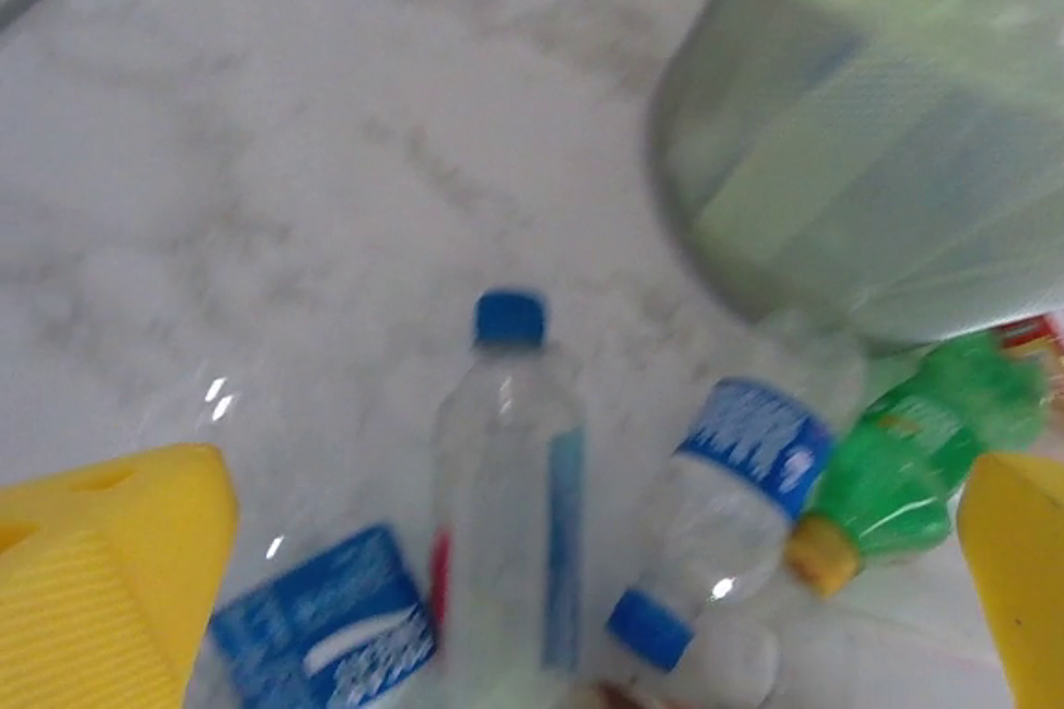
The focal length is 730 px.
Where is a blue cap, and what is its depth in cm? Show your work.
Pixel: (643, 624)
Edges: (617, 606), (681, 653)
Span in the image = √((681 − 617)² + (653 − 606)²) = 79 px
True span ≈ 2.9 cm
Depth = focal length × true span ÷ span in the image = 730 × 2.9 ÷ 79 = 26.8 cm
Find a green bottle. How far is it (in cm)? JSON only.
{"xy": [972, 402], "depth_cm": 32.8}
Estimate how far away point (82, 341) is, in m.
0.277
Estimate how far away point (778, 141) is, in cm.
28.5
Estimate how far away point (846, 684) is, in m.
0.319
